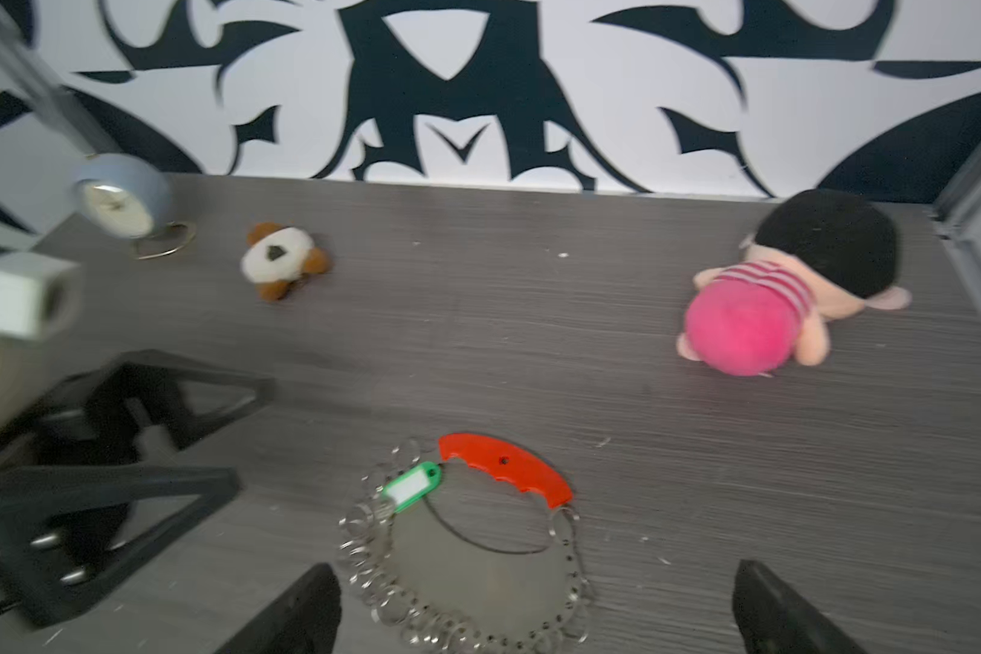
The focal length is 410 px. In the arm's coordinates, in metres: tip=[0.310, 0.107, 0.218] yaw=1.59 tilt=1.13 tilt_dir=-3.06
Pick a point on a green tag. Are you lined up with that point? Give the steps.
Green tag: at (411, 484)
Where the gripper would land if lowered straight down: (577, 644)
Error right in the picture ≈ -0.124 m
Error up in the picture ≈ 0.098 m
Picture right, in the arm's axes = (cos(yaw), sin(yaw)) = (cos(1.59), sin(1.59)) = (-0.019, 1.000)
Picture up, in the arm's axes = (-sin(yaw), cos(yaw)) = (-1.000, -0.019)
Move = error right × picture right + error up × picture up = -0.124 × (-0.019, 1.000) + 0.098 × (-1.000, -0.019) = (-0.096, -0.126) m
New position = tip + move = (0.310, 0.107) + (-0.096, -0.126) = (0.214, -0.019) m
Length of the move = √((-0.096)² + (-0.126)²) = 0.158 m
Lined up (within 0.02 m)? 0.158 ≥ 0.02, so no
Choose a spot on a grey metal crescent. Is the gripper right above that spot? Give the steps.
Grey metal crescent: at (487, 578)
Where the gripper would land if lowered straight down: (577, 644)
Error right in the picture ≈ -0.061 m
Error up in the picture ≈ 0.036 m
Picture right, in the arm's axes = (cos(yaw), sin(yaw)) = (cos(1.59), sin(1.59)) = (-0.019, 1.000)
Picture up, in the arm's axes = (-sin(yaw), cos(yaw)) = (-1.000, -0.019)
Move = error right × picture right + error up × picture up = -0.061 × (-0.019, 1.000) + 0.036 × (-1.000, -0.019) = (-0.035, -0.062) m
New position = tip + move = (0.310, 0.107) + (-0.035, -0.062) = (0.275, 0.045) m
Length of the move = √((-0.035)² + (-0.062)²) = 0.071 m
Lined up (within 0.02 m)? 0.071 ≥ 0.02, so no
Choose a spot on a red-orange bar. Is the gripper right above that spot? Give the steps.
Red-orange bar: at (505, 469)
Where the gripper would land if lowered straight down: (577, 644)
Error right in the picture ≈ -0.051 m
Error up in the picture ≈ 0.108 m
Picture right, in the arm's axes = (cos(yaw), sin(yaw)) = (cos(1.59), sin(1.59)) = (-0.019, 1.000)
Picture up, in the arm's axes = (-sin(yaw), cos(yaw)) = (-1.000, -0.019)
Move = error right × picture right + error up × picture up = -0.051 × (-0.019, 1.000) + 0.108 × (-1.000, -0.019) = (-0.107, -0.053) m
New position = tip + move = (0.310, 0.107) + (-0.107, -0.053) = (0.203, 0.054) m
Length of the move = √((-0.107)² + (-0.053)²) = 0.119 m
Lined up (within 0.02 m)? 0.119 ≥ 0.02, so no
